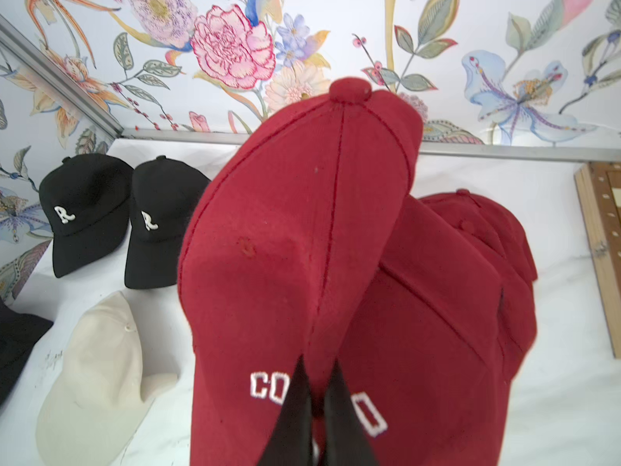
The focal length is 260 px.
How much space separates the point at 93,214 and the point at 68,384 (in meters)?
0.300

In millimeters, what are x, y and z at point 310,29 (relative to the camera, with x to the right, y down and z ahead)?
(0, -278, 373)

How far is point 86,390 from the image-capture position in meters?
0.326

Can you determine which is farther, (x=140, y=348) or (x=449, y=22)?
(x=140, y=348)

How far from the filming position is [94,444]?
0.390 metres

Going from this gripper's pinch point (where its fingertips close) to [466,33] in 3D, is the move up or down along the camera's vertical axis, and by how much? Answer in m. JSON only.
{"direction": "up", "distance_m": 0.291}

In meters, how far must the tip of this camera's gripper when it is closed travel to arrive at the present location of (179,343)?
0.401

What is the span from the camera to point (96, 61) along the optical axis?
517mm

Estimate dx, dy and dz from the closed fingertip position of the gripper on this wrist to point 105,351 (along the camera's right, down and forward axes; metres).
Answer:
(-0.266, 0.094, 0.249)

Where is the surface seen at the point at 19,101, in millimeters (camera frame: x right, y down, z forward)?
(-591, -248, 529)

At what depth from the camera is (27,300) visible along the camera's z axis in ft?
1.703

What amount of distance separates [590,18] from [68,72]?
0.900 metres

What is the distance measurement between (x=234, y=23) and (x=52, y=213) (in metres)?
0.468

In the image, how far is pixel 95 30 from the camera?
45.6 cm

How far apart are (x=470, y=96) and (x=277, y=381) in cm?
47.8

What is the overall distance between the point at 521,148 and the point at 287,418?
1.787 ft

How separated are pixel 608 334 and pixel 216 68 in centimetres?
67.4

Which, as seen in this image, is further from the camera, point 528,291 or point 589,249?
point 589,249

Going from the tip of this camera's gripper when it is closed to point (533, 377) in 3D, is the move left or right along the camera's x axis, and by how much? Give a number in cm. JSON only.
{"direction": "right", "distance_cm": 26.1}

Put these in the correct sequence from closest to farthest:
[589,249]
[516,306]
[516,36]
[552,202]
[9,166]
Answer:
[516,306]
[516,36]
[589,249]
[552,202]
[9,166]

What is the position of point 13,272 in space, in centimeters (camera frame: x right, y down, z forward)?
(-62.9, 7.8, 56.7)

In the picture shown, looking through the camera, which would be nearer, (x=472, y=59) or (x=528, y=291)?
(x=528, y=291)

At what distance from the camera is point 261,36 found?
0.397 m

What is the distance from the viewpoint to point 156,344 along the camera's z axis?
0.427 meters

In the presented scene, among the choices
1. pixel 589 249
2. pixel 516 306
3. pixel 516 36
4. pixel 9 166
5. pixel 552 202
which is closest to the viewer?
pixel 516 306

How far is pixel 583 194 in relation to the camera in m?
0.358

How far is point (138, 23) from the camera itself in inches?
16.81
